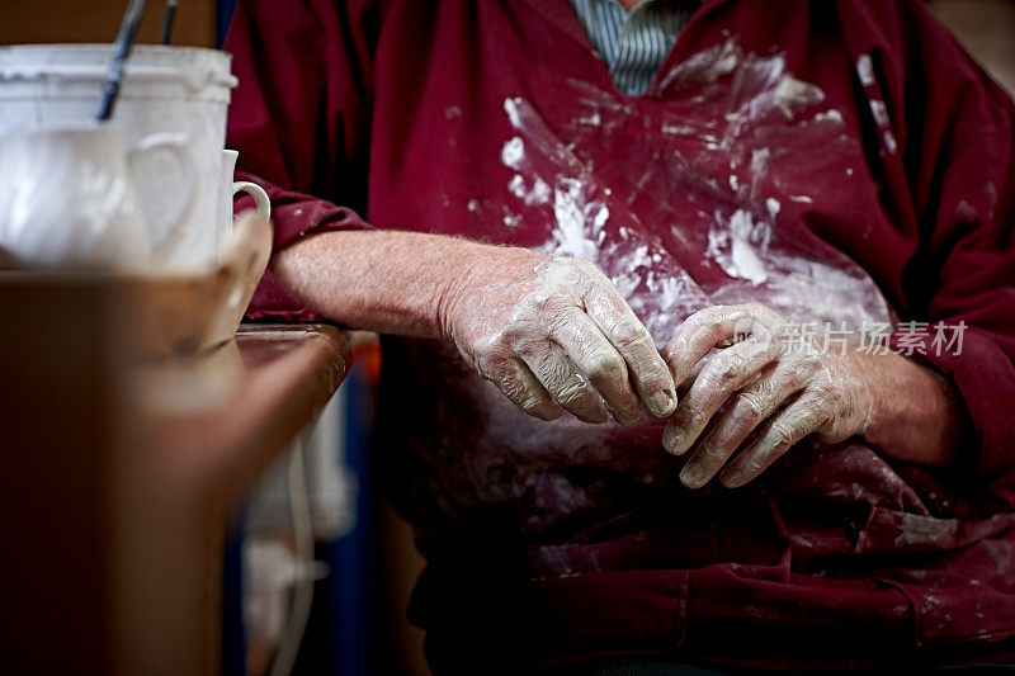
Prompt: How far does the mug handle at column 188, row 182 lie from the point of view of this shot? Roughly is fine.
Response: Its depth is about 109 centimeters.

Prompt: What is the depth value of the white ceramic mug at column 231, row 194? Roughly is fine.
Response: Somewhere near 123 centimeters.

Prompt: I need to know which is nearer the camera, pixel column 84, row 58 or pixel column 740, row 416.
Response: Pretty sure it's pixel column 84, row 58.

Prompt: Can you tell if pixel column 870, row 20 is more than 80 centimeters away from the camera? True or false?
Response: True.

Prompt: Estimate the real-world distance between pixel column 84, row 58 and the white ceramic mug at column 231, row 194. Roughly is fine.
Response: I get 20 centimeters.

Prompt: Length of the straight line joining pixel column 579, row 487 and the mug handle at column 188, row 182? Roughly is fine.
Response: I'd say 64 centimeters.

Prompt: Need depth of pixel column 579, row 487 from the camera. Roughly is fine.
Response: I'd estimate 158 centimeters.

